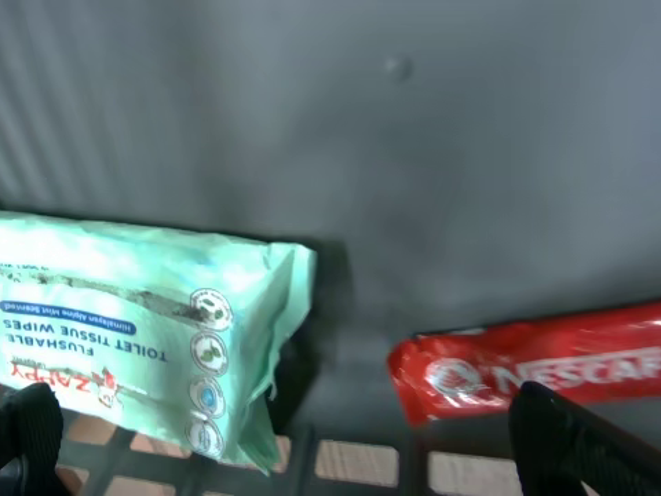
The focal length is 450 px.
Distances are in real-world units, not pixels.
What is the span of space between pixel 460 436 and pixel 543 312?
0.051 m

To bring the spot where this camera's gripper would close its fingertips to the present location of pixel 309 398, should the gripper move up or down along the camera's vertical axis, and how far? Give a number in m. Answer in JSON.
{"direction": "down", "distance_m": 0.019}

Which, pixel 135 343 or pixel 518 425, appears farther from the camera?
pixel 135 343

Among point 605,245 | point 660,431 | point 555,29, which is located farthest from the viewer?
point 660,431

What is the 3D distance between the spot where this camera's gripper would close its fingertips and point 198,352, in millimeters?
47

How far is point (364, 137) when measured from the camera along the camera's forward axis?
112mm

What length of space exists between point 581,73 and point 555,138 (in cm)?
1.4

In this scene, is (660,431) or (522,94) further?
(660,431)

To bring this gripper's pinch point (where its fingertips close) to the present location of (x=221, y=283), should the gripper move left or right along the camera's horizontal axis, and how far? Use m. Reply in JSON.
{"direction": "left", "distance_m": 0.022}

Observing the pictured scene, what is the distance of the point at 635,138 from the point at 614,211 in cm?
1.7

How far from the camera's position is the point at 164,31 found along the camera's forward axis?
10.8cm

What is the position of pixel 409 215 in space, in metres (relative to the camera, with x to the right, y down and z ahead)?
(0.020, -0.008, 0.120)

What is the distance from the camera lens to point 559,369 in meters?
0.126

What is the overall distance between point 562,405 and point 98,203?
13.6 cm

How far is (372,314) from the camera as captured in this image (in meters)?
0.138

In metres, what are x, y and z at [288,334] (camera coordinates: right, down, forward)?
(-0.013, 0.026, 0.133)

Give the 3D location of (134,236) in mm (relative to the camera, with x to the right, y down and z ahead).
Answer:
(-59, -4, 130)

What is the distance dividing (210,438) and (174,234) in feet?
0.218

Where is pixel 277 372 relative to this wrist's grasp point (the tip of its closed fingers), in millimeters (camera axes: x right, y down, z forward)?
(-9, 10, 61)

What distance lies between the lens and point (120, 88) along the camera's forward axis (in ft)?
0.388

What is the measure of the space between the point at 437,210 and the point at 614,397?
2.82 inches

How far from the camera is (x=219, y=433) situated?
0.453 ft

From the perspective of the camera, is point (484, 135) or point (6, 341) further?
point (6, 341)

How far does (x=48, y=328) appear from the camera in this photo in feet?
0.460

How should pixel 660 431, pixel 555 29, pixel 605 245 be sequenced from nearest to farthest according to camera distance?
pixel 555 29 → pixel 605 245 → pixel 660 431

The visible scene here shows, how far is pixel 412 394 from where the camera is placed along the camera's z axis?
0.142m

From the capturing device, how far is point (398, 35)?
0.326 feet
